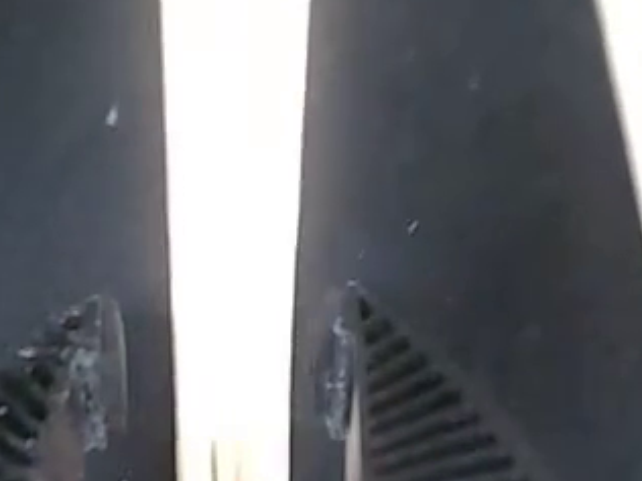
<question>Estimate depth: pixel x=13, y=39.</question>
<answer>approx. 122 millimetres</answer>
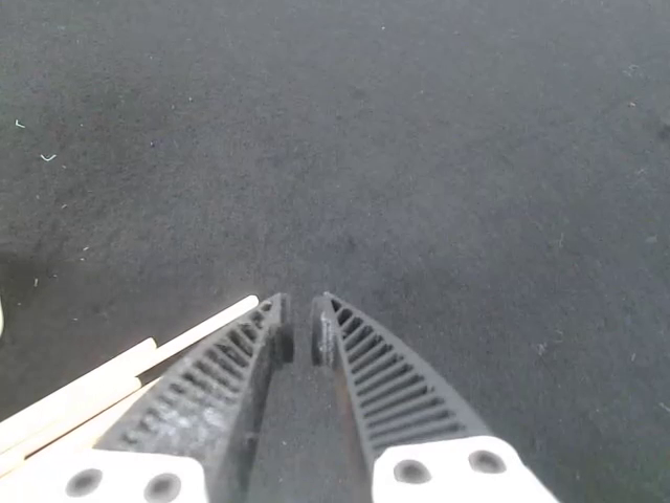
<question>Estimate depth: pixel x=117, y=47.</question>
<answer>approx. 290 millimetres</answer>
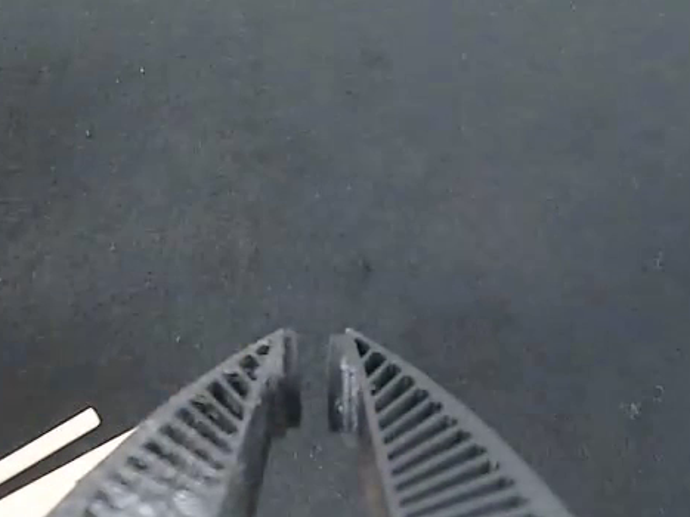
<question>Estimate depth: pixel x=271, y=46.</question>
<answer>approx. 271 millimetres</answer>
